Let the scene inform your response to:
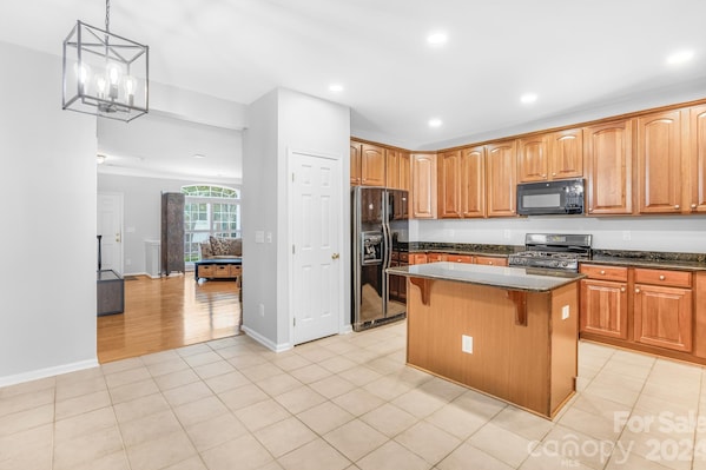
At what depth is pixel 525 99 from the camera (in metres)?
3.78

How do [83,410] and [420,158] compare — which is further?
[420,158]

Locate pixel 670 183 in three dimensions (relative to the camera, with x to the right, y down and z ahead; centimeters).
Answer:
(320, -52, 341)

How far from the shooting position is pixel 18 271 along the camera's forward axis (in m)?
2.84

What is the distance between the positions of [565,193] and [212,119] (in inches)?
164

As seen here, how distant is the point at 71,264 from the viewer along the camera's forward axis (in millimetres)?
3048

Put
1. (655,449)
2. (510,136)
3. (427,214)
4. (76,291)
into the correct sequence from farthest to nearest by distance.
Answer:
1. (427,214)
2. (510,136)
3. (76,291)
4. (655,449)

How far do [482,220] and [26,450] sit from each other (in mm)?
5267

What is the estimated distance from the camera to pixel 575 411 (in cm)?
237

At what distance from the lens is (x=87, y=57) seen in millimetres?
2961

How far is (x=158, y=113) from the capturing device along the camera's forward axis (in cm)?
347

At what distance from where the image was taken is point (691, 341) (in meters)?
3.12

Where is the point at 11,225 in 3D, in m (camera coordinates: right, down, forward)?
(-2.73, -0.08, 2.80)

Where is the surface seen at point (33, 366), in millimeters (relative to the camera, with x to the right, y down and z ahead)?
(-2626, 1084, 2900)

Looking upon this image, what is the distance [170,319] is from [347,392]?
3208 millimetres

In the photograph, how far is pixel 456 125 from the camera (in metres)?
4.79

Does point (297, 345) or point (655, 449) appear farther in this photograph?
point (297, 345)

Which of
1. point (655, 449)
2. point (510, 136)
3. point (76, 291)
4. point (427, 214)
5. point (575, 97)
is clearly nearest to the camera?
point (655, 449)

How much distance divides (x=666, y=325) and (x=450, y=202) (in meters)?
2.91

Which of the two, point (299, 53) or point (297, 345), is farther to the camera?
point (297, 345)

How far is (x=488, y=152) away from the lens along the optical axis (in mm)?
4910

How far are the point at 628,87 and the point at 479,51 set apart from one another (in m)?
1.88

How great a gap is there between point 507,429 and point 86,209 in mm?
3775
